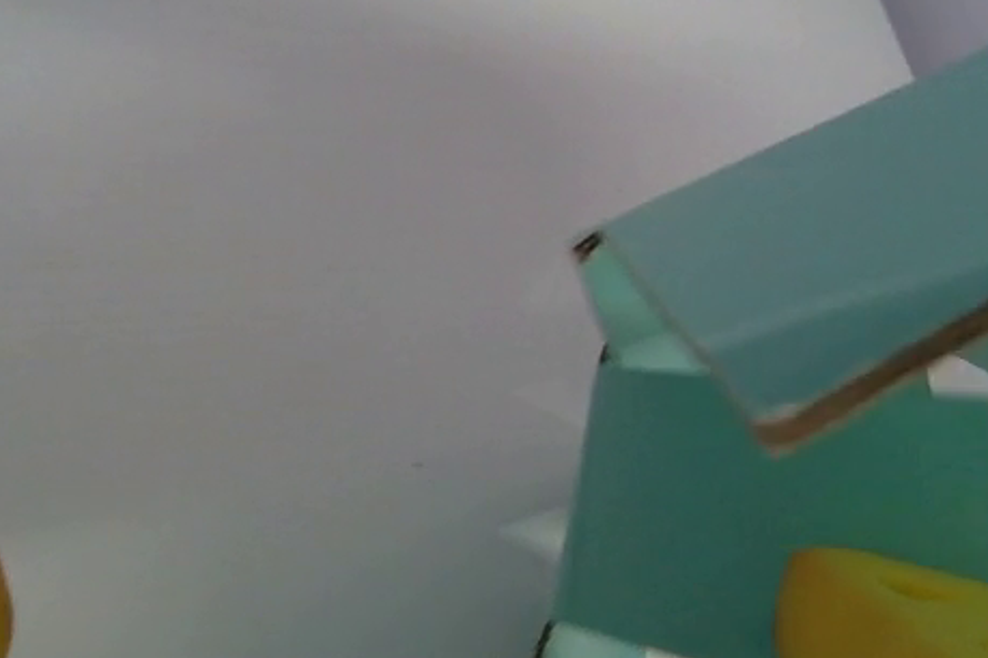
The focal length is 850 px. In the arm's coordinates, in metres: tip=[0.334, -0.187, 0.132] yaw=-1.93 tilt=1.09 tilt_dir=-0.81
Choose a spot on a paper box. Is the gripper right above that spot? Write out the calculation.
Paper box: at (788, 297)
Going straight down, the gripper lands at: (58, 634)
Error right in the image: about 0.015 m
Error up in the image: about 0.025 m
Image right, in the arm's axes = (cos(yaw), sin(yaw)) = (cos(-1.93), sin(-1.93)) = (-0.352, -0.936)
Image up, in the arm's axes = (-sin(yaw), cos(yaw)) = (0.936, -0.352)
Move = error right * image right + error up * image up = 0.015 * (-0.352, -0.936) + 0.025 * (0.936, -0.352) = (0.018, -0.023) m
Target = tip + move = (0.334, -0.187) + (0.018, -0.023) = (0.352, -0.210) m
Distance to move = sqrt(0.018^2 + (-0.023)^2) = 0.029 m
Lined up (within 0.02 m)? 0.029 >= 0.02, so no
